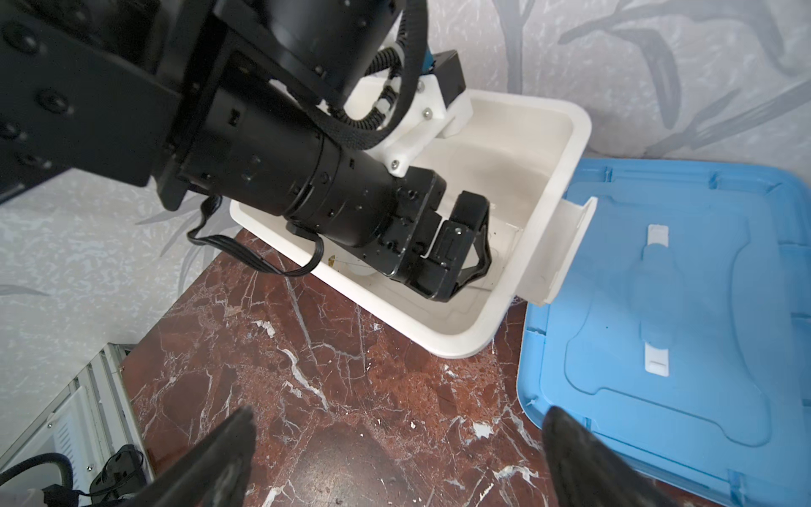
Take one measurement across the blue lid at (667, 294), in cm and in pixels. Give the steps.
Real span ≈ 33.4 cm
Opposite edges: (663, 480), (671, 161)
Span in pixels = √((671 − 663)² + (480 − 161)²) = 319 px
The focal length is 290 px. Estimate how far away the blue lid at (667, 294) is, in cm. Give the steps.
Distance = focal length × real span / span in pixels = 290 × 33.4 / 319 = 30.4 cm
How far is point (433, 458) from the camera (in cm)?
31.4
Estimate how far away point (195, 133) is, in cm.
11.1
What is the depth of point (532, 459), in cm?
28.9
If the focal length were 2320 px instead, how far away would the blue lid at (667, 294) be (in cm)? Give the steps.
Distance = focal length × real span / span in pixels = 2320 × 33.4 / 319 = 242.9 cm
